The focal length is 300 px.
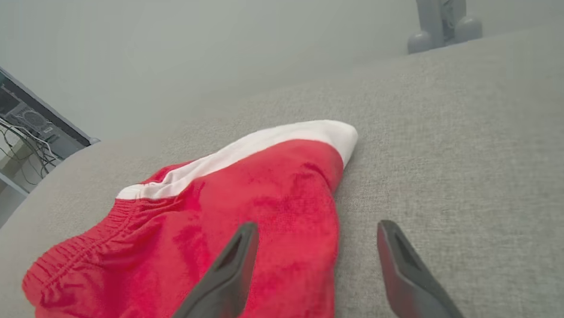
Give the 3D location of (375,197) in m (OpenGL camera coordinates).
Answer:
(0.052, -0.022, -0.161)

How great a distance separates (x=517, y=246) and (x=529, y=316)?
27 mm

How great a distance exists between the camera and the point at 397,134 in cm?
18.8

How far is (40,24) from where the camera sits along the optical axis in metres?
0.652

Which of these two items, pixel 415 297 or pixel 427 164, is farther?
pixel 427 164

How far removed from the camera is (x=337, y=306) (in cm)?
13.0

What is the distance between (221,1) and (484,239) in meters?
0.538

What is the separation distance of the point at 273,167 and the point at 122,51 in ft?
2.091

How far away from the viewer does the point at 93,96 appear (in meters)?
0.789

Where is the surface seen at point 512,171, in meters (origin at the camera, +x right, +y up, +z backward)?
(0.112, -0.006, -0.131)

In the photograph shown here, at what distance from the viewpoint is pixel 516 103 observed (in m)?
0.159

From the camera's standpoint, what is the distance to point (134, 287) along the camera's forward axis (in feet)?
0.525

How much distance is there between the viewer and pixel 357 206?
16.2cm

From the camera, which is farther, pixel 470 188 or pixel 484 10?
pixel 484 10

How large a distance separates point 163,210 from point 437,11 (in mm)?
476

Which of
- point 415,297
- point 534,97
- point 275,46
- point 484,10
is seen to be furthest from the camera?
point 275,46

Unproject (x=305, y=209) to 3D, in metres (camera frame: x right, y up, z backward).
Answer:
(0.012, -0.025, -0.146)

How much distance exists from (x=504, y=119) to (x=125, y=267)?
22.8cm

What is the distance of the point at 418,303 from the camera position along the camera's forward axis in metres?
0.069

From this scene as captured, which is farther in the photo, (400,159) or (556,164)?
(400,159)

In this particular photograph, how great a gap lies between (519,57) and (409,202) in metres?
0.138

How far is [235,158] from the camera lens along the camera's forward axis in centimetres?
19.1

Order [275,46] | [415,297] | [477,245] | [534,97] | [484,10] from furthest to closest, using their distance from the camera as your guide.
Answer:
[275,46] > [484,10] > [534,97] > [477,245] > [415,297]
